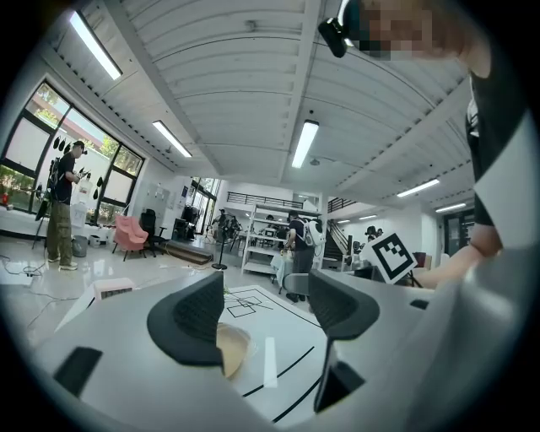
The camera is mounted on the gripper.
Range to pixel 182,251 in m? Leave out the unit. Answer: 3.06
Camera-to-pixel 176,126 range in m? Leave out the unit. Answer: 2.07
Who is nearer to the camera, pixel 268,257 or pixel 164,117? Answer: pixel 164,117
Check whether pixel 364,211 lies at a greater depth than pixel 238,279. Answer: Yes
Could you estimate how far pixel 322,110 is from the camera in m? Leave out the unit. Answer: 1.49
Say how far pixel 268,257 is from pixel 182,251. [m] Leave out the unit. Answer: 2.61
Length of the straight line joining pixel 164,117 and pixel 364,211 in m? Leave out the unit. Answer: 6.74
